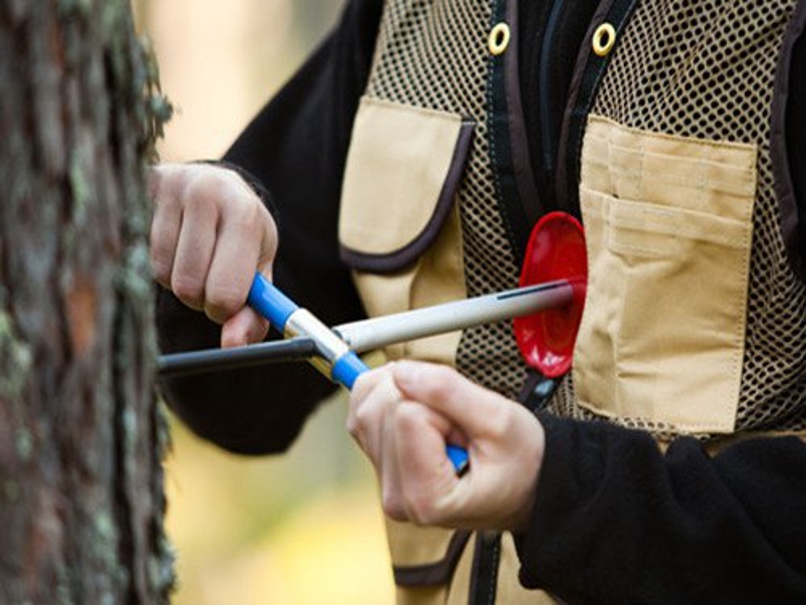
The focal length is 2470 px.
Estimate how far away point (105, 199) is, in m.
1.10
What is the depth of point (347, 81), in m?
1.69
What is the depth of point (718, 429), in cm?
140.6
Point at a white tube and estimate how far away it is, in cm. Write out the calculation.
Pixel: (453, 315)
Opposite edges: (342, 337), (573, 291)
Apparent size = sqrt((573 - 342)^2 + (337 - 291)^2) = 236 px
Physical size ≈ 13.9 cm
Depth = focal length * physical size / apparent size = 2470 * 13.9 / 236 = 145.5 cm
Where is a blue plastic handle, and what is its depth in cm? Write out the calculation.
Pixel: (342, 365)
Opposite edges: (252, 286), (466, 468)
Apparent size = sqrt((466 - 252)^2 + (468 - 286)^2) = 281 px
Physical size ≈ 16.0 cm
Depth = focal length * physical size / apparent size = 2470 * 16.0 / 281 = 140.6 cm
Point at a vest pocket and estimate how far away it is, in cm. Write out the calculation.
Pixel: (664, 278)
Opposite edges: (664, 136), (664, 426)
Apparent size = 426 - 136 = 290 px
Physical size ≈ 16.8 cm
Depth = focal length * physical size / apparent size = 2470 * 16.8 / 290 = 143.1 cm
